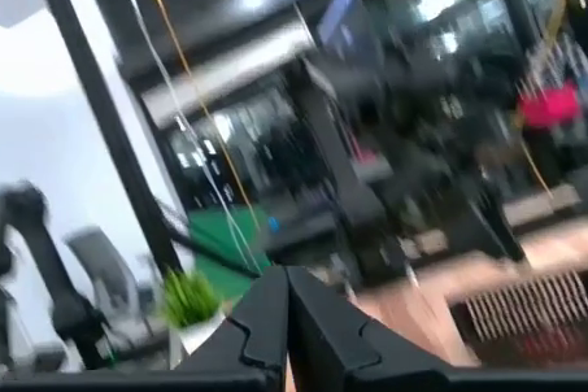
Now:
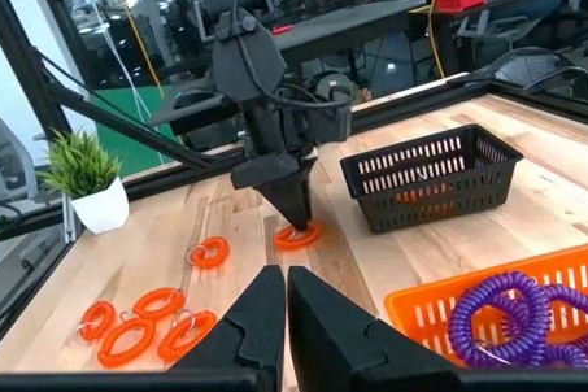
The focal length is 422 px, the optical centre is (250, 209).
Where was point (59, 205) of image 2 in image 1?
[164, 334]
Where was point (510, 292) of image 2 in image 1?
out of view
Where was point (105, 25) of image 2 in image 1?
[203, 159]
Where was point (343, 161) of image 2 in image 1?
[449, 301]
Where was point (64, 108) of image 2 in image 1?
[174, 245]
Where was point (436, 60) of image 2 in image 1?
[534, 170]
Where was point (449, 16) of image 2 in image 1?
[541, 128]
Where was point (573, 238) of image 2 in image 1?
out of view
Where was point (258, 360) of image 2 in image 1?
on the gripper
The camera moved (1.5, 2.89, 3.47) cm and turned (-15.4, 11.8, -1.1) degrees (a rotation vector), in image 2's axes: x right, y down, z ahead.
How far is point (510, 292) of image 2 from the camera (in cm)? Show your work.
Match in image 1: out of view, so can't triangulate
Estimated depth ~ 24.1 cm
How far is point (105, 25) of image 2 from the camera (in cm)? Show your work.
Match in image 1: (203, 159)
Lens distortion: small
Without the rotation = (203, 159) rotated by (15.4, -11.8, 1.1) degrees = (106, 29)
Parallax in y = 29 - 25 = 4 px, too small to triangulate
Estimated depth ~ 371.1 cm
